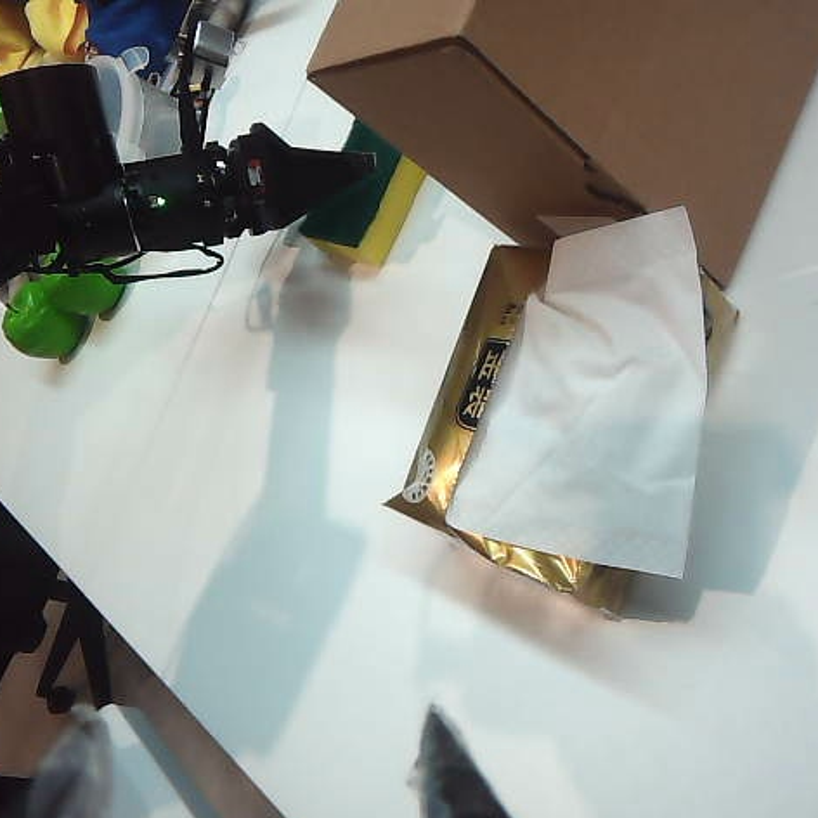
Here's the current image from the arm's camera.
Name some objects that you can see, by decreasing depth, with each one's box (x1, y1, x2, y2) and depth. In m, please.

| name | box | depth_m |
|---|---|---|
| green plastic object | [2, 281, 88, 359] | 0.847 |
| green plastic object | [42, 272, 125, 315] | 0.822 |
| clear plastic container | [88, 47, 180, 163] | 0.778 |
| gold tissue pack | [386, 246, 737, 615] | 0.338 |
| white tissue | [447, 208, 707, 577] | 0.291 |

